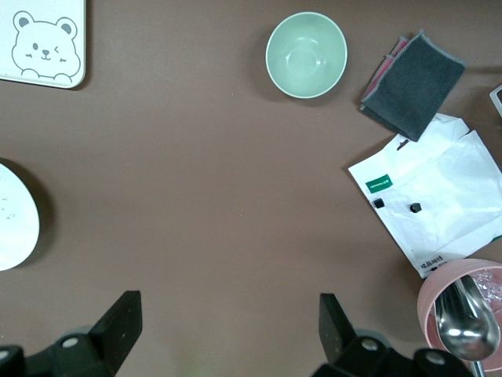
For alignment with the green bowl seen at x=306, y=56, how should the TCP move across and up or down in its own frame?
Right 0.100 meters; up 0.234 meters
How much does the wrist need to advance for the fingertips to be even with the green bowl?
0.350 meters
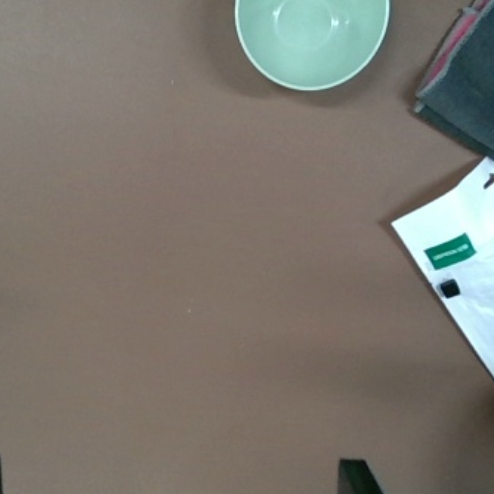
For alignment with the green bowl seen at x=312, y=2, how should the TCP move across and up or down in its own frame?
Right 0.099 meters; up 0.242 meters
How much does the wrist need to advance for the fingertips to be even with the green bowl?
0.347 meters
